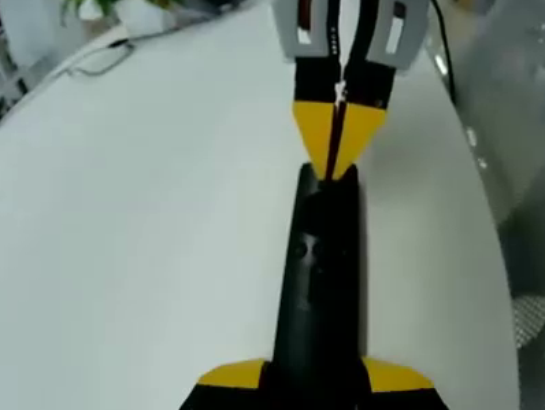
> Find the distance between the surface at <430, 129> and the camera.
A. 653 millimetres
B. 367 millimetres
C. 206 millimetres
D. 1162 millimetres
C
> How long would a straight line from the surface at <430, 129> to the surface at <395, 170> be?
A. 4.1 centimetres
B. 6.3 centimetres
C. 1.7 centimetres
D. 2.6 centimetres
B
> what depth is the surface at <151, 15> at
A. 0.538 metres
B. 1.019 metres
A
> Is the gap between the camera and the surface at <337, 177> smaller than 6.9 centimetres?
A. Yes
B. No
B
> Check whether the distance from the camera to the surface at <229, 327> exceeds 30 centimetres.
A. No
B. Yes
A
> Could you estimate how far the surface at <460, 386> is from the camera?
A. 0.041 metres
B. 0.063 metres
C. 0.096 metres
C
